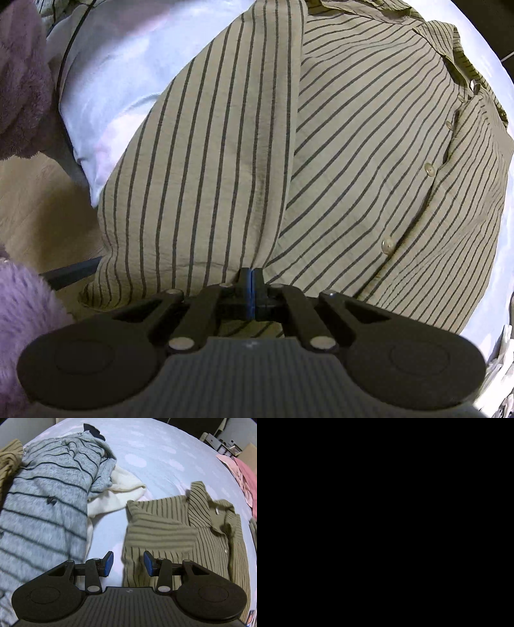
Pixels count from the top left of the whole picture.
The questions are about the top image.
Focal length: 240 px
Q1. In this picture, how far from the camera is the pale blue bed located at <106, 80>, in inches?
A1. ~6.3 inches

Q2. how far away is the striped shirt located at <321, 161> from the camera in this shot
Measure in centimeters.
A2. ~16.2 centimeters

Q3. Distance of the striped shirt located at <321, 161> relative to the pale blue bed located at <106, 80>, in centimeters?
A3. ~19.5 centimeters

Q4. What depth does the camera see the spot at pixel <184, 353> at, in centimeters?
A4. ~5.1 centimeters

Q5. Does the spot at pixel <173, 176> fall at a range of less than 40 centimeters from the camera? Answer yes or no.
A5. yes

